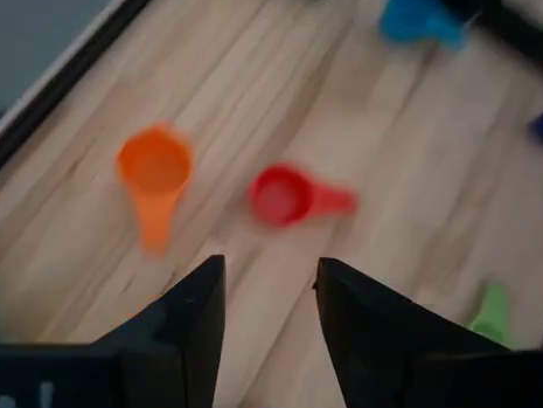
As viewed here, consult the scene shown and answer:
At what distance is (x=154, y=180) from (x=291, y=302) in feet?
0.741

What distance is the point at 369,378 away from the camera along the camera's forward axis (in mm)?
74

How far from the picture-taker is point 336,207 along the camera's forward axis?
479mm

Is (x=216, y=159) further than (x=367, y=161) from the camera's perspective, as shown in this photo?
No

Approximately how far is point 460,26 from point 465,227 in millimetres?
322

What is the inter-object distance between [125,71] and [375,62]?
0.371 meters

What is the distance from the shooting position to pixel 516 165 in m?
0.615

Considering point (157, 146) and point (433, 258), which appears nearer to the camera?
point (157, 146)

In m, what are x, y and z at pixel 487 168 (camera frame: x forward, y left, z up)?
(0.599, -0.327, 0.053)

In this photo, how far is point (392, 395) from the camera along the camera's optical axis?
0.215ft

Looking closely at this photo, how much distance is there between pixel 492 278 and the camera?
1.821 ft

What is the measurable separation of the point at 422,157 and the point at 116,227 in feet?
1.444

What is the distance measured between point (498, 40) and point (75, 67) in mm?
675

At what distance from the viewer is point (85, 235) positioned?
43.1 centimetres

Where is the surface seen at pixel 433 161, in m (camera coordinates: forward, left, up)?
(0.578, -0.238, 0.062)

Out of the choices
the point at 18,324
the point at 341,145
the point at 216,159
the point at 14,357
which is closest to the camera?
the point at 14,357

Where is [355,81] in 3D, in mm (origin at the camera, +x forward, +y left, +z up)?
(579, -124, 184)

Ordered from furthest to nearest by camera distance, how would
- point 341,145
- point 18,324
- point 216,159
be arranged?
point 341,145 → point 216,159 → point 18,324

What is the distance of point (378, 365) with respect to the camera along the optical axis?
7.0 cm

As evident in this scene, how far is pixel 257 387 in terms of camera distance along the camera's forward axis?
0.440 m

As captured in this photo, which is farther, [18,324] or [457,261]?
[457,261]

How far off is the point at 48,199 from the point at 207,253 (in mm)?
201

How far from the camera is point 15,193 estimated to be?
0.422m
